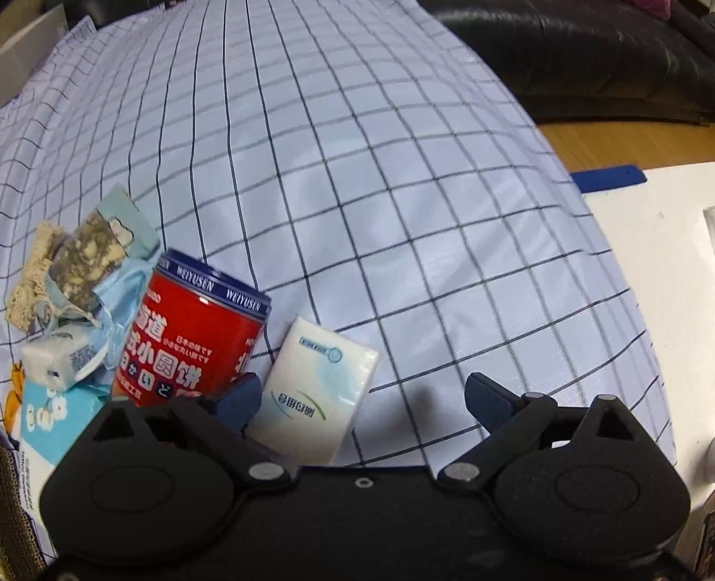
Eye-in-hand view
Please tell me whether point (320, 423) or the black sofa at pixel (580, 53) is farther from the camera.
Looking at point (320, 423) and the black sofa at pixel (580, 53), the one further back is the black sofa at pixel (580, 53).
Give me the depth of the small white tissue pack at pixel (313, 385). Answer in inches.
The camera is separated from the small white tissue pack at pixel (313, 385) by 6.4in.
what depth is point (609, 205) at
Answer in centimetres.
The camera is separated from point (609, 205) by 31.1cm.
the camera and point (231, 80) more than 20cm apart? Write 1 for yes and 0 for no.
1
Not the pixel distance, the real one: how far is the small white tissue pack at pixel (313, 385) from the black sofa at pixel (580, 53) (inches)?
In the real scene, the small white tissue pack at pixel (313, 385) and the black sofa at pixel (580, 53) are separated by 31.1in, point to point.
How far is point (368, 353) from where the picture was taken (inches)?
In this image, the depth of point (368, 353) is roughly 6.5in.
